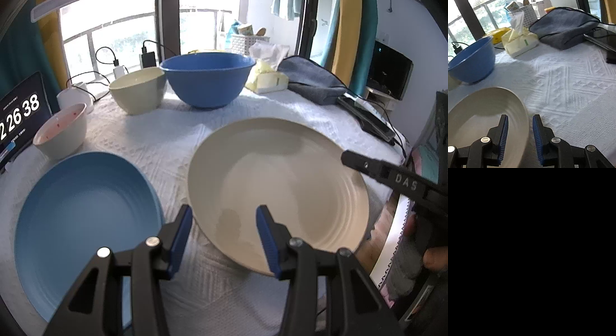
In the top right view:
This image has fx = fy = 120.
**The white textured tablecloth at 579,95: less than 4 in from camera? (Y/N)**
N

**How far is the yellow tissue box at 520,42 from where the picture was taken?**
Its depth is about 12.2 in.

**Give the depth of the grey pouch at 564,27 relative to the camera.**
That's 12.7 in.

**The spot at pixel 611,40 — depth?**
Somewhere near 8.1 in.

